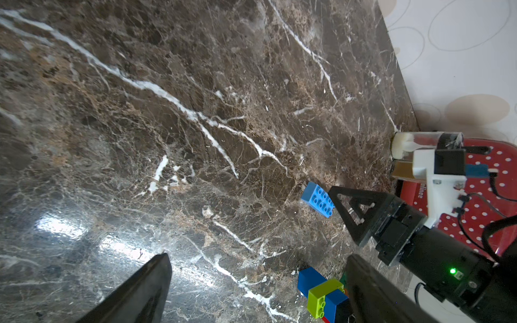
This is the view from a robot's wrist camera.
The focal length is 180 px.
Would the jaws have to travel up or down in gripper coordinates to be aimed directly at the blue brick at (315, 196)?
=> down
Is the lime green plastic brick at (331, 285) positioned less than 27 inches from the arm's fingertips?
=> yes
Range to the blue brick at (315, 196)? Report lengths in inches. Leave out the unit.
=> 11.8
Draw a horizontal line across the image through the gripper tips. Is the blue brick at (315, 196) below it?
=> no
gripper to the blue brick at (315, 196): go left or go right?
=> right
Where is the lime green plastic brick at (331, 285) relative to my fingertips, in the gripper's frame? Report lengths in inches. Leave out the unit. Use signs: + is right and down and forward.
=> [4.9, 8.6, 4.7]
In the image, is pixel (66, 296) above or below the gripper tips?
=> below
